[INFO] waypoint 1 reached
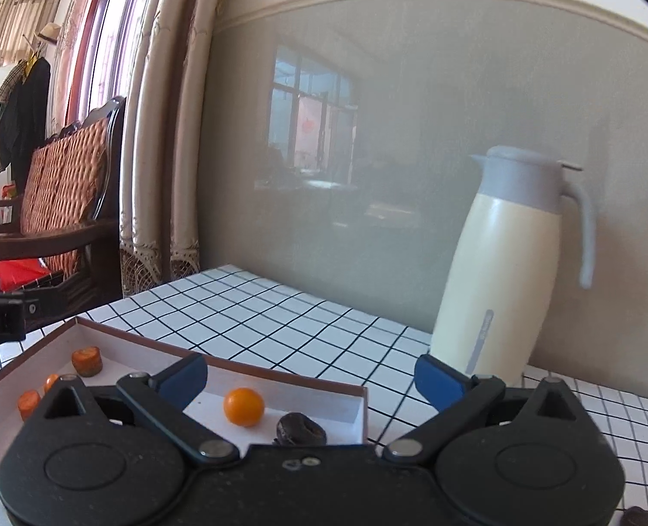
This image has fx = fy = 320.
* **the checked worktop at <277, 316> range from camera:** 47.0 cm
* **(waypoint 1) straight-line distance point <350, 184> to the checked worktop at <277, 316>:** 24.0 cm
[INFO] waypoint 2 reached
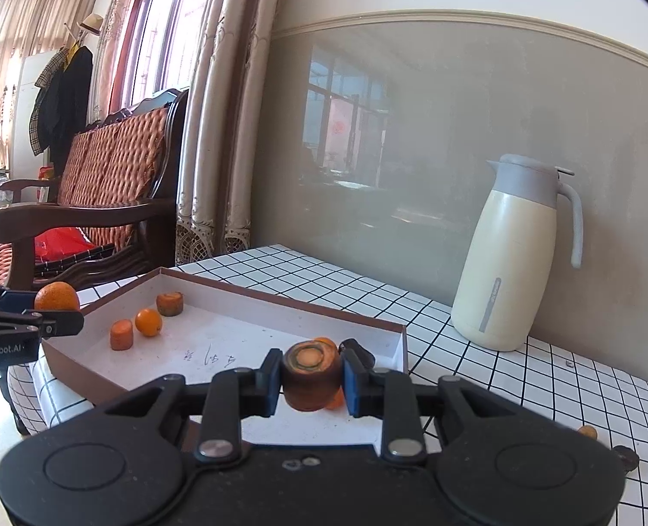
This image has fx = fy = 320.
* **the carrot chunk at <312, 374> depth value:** 12.2 cm
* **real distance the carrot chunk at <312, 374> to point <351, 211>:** 57.0 cm
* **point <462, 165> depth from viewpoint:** 52.0 cm
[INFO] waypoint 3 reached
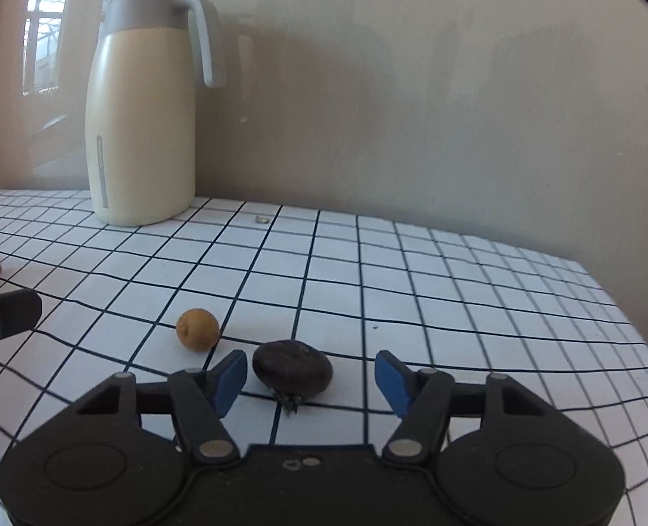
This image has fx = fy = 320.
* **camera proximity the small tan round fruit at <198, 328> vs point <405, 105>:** the small tan round fruit at <198, 328>
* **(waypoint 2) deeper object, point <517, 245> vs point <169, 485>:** point <517, 245>
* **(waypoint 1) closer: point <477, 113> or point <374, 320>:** point <477, 113>
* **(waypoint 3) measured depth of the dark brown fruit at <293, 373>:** 15.5 cm
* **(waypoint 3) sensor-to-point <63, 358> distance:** 15.1 cm
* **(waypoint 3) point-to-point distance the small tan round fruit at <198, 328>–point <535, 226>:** 47.7 cm
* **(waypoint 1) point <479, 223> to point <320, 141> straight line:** 31.7 cm
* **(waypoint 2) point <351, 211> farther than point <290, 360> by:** 54.0 cm
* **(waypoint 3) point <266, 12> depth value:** 30.8 cm
